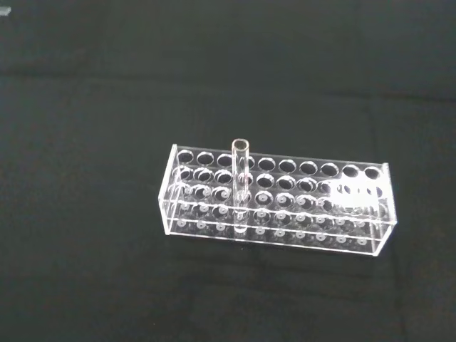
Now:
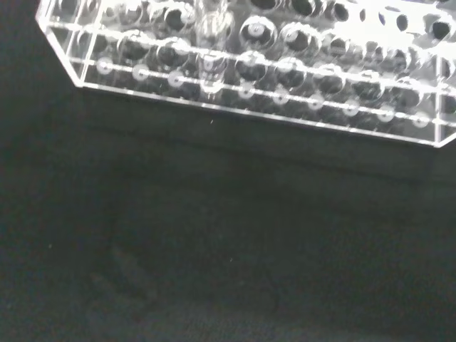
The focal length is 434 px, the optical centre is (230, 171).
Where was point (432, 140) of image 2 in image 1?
[371, 252]
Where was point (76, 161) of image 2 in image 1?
[167, 275]
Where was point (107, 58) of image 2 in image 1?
[184, 216]
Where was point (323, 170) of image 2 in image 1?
[309, 272]
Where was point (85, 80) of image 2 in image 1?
[171, 231]
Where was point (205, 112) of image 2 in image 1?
[237, 243]
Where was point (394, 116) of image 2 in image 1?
[346, 238]
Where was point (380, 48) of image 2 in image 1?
[330, 203]
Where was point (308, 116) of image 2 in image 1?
[297, 242]
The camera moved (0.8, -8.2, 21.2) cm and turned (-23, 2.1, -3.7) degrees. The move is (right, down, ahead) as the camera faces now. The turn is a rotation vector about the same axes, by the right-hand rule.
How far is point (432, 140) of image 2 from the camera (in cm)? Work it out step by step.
Match in image 1: (371, 252)
Lens distortion: small
Corrected for the turn = (371, 252) rotated by (23, -2.1, 3.7) degrees = (354, 84)
Shift in x = 354 - 432 = -78 px
Pixels from centre = 354 - 230 = 124 px
Depth = (focal length * move right - pixels from centre * move ahead) / shift = (434 * 0.8 - 124 * 21.2) / (-78) = (347.2 - 2628.8) / (-78) = -2281.6 / (-78) = 29.3 cm
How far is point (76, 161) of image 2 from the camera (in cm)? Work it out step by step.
Match in image 1: (167, 275)
Lens distortion: small
Corrected for the turn = (167, 275) rotated by (23, -2.1, 3.7) degrees = (150, 94)
Shift in x = 150 - 76 = 74 px
Pixels from centre = 150 - 230 = -80 px
Depth = (focal length * move right - pixels from centre * move ahead) / shift = (434 * 0.8 - (-80) * 21.2) / 74 = (347.2 - (-1696)) / 74 = 2043.2 / 74 = 27.6 cm
